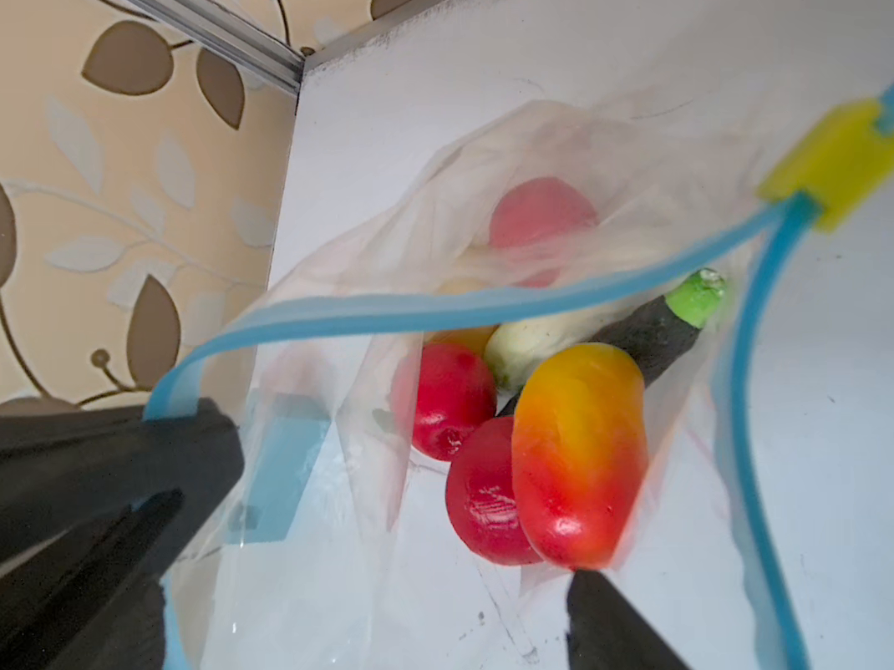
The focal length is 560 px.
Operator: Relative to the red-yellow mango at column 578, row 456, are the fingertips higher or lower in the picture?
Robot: Lower
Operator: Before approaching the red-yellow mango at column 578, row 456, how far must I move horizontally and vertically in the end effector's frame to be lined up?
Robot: Right 77 mm, then down 53 mm
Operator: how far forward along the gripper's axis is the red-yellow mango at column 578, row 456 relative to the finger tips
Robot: 90 mm
